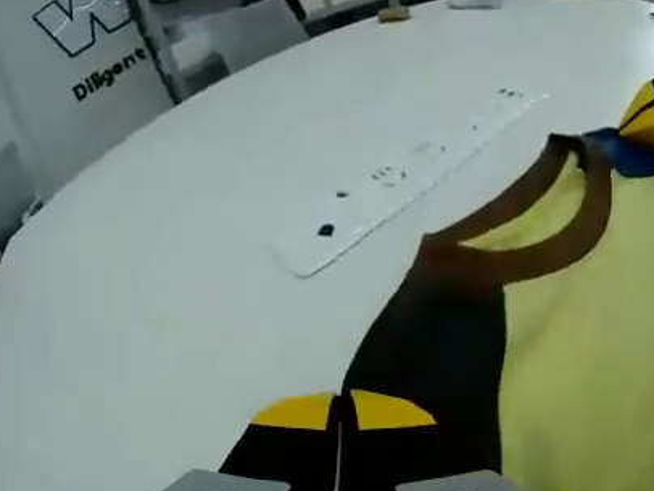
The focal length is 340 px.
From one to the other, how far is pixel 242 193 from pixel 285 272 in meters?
0.105

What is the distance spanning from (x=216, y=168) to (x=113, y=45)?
209.0 centimetres

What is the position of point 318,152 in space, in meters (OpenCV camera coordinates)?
(-0.008, -0.078, 0.278)

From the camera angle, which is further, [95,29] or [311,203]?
[95,29]

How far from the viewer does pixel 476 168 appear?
206 mm

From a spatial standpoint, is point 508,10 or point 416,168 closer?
point 416,168

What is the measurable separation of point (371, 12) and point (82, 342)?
260.1cm

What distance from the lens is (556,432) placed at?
0.085 m

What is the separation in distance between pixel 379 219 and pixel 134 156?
45.1cm

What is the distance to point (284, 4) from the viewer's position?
1372 millimetres

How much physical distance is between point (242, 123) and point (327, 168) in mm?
197

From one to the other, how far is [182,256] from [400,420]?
20.0 centimetres

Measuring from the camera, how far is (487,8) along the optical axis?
1.962 feet

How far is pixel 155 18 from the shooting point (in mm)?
1199

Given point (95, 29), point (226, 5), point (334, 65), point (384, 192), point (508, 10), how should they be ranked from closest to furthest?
1. point (384, 192)
2. point (334, 65)
3. point (508, 10)
4. point (95, 29)
5. point (226, 5)

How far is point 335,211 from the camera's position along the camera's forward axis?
216 millimetres

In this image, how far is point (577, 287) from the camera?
11.9 cm

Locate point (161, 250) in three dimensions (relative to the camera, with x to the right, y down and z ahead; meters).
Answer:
(-0.131, 0.004, 0.249)

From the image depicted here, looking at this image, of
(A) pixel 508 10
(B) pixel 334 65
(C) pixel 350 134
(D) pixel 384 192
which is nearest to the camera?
(D) pixel 384 192

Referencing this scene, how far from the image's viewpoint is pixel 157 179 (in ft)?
1.177

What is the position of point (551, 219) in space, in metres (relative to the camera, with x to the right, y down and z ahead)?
(0.117, -0.013, 0.151)

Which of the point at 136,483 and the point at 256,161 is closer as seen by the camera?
the point at 136,483

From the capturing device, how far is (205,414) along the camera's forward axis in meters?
0.142
